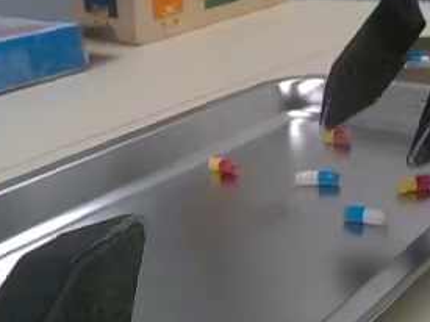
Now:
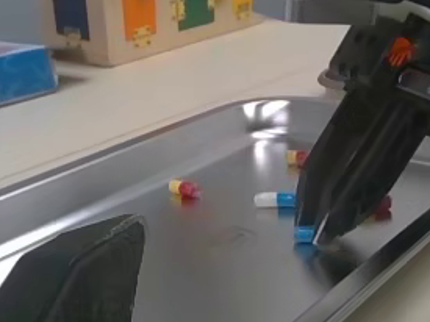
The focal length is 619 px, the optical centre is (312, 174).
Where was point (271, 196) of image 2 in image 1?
[311, 174]
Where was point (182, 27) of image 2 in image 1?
[208, 5]
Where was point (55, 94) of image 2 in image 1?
[86, 72]
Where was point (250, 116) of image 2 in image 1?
[286, 94]
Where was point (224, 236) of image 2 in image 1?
[266, 214]
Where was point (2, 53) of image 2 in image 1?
[34, 32]
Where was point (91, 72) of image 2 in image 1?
[120, 50]
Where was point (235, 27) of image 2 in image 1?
[261, 5]
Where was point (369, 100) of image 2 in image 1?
moved
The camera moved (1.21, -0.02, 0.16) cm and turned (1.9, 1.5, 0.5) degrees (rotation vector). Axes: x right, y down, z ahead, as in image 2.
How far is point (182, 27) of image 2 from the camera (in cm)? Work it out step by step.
Same point in image 1: (208, 5)
Lens distortion: small
With the camera's turn undone = (208, 5) rotated by (-1.9, -1.5, -0.5) degrees = (191, 27)
Disparity in x = 191 − 182 = 9 px, too small to triangulate
Estimated depth ≈ 75.9 cm
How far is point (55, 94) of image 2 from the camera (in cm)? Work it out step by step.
Same point in image 1: (86, 72)
Lens distortion: small
With the camera's turn undone = (86, 72) rotated by (-1.9, -1.5, -0.5) degrees = (68, 94)
Disparity in x = 68 − 55 = 13 px
Pixels from centre = 68 − 312 = -244 px
Depth = (focal length × move right − pixels from centre × move ahead) ÷ disparity = (619 × 1.21 − (-244) × 0.16) ÷ 13 = (748.99 − (-39.04)) ÷ 13 = 788.03 ÷ 13 = 60.6 cm
